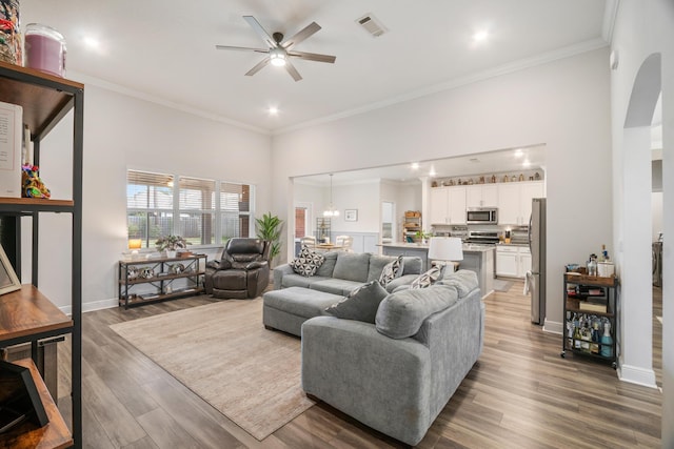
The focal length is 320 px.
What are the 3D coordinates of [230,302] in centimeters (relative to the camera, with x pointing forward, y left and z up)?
(513, 173, -126)

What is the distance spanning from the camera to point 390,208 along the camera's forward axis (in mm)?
11086

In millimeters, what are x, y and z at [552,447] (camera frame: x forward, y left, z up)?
(1895, -1286, -1334)

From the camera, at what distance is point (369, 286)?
2.25 metres

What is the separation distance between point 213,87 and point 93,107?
1703 mm

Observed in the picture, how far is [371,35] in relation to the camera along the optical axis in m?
3.39

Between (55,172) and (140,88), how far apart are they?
1699 mm

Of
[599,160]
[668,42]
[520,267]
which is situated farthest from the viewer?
[520,267]

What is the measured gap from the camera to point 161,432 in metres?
2.01

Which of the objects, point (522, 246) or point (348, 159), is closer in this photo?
point (348, 159)

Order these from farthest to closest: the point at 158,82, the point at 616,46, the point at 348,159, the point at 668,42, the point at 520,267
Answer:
the point at 520,267 → the point at 348,159 → the point at 158,82 → the point at 616,46 → the point at 668,42

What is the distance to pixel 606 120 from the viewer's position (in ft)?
11.3

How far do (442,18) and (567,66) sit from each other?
1733mm

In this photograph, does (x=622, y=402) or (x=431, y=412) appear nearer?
(x=431, y=412)

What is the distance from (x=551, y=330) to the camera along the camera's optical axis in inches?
149

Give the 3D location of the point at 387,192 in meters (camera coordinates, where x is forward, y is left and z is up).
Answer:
(10.69, -1.69, 1.06)

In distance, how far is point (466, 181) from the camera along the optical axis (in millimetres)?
9141

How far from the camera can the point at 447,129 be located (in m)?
4.56

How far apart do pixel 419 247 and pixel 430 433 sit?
4146 mm

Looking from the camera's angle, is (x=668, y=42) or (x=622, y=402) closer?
(x=668, y=42)

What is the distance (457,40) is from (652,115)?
1.92 meters

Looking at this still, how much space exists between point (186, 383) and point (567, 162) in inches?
177

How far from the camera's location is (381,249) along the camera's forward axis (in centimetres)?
871
